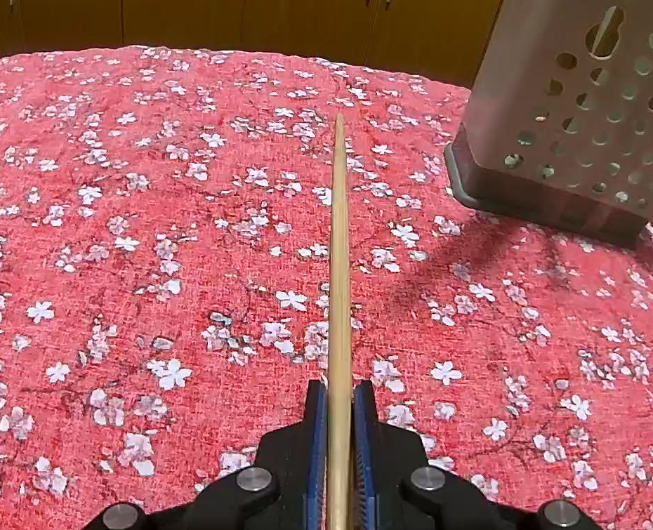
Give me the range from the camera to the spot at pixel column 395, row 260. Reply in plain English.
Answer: I'd say 17.4 cm.
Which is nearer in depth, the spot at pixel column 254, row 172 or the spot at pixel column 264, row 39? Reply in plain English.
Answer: The spot at pixel column 254, row 172 sits closer.
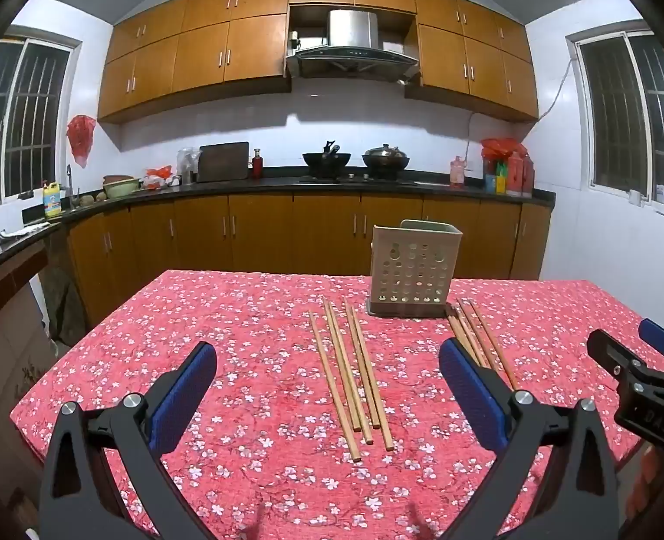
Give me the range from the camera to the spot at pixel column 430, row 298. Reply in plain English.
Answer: I'd say 40.2 cm.
